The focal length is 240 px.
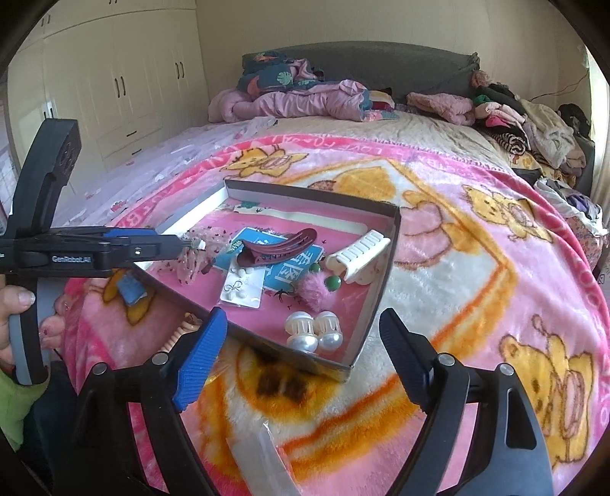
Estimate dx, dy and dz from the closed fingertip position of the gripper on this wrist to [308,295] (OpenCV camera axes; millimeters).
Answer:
(4, 3, 76)

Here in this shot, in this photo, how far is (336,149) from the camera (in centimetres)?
59.9

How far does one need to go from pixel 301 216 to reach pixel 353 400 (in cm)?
26.0

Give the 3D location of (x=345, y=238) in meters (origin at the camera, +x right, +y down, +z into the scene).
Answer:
(0.055, -0.016, 0.304)

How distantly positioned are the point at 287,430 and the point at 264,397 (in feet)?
0.115

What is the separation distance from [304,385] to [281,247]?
163 millimetres

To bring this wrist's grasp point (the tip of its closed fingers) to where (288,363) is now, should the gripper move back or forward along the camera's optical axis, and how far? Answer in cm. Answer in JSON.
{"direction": "forward", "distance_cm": 5.1}

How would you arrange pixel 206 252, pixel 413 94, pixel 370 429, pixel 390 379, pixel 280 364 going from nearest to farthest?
pixel 370 429, pixel 390 379, pixel 280 364, pixel 206 252, pixel 413 94

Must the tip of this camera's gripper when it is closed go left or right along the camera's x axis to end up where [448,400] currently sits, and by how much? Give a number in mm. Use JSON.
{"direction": "right", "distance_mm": 43}

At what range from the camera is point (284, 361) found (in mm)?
181

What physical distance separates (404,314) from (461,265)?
0.114 metres

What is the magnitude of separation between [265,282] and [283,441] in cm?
16.5

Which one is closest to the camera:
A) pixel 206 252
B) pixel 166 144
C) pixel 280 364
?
pixel 280 364

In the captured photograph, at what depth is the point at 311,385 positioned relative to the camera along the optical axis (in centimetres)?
16.9

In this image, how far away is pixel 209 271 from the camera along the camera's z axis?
0.885ft

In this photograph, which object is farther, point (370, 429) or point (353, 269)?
point (353, 269)

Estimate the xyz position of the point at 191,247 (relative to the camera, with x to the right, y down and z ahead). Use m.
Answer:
(-0.137, -0.004, 0.265)

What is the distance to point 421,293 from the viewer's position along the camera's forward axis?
22.5 centimetres

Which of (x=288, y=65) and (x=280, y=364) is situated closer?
(x=280, y=364)

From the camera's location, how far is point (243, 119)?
4.412ft

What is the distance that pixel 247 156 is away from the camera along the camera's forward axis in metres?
0.608

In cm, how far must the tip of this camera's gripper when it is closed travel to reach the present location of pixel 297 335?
4.8

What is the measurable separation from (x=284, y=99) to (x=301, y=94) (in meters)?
0.115

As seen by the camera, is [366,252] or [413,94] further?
[413,94]

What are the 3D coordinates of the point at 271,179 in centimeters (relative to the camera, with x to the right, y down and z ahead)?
(-6.5, -14.6, 46.6)

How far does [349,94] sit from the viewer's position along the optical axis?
40.68 inches

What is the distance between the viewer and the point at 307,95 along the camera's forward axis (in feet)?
3.770
